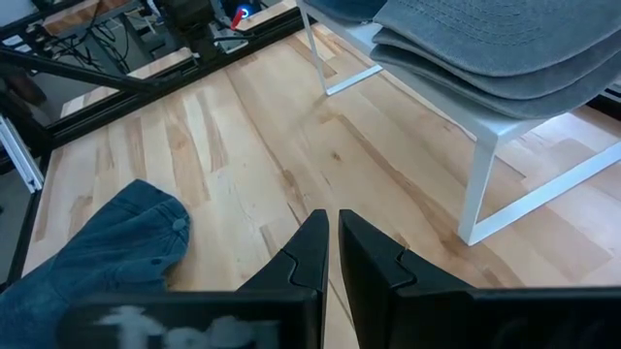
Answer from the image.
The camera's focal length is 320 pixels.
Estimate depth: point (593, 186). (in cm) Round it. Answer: 31 cm
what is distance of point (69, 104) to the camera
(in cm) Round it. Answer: 74 cm
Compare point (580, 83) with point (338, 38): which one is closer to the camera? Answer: Point (580, 83)
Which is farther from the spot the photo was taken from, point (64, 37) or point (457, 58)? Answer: Point (64, 37)
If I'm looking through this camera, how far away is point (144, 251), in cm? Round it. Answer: 37 cm
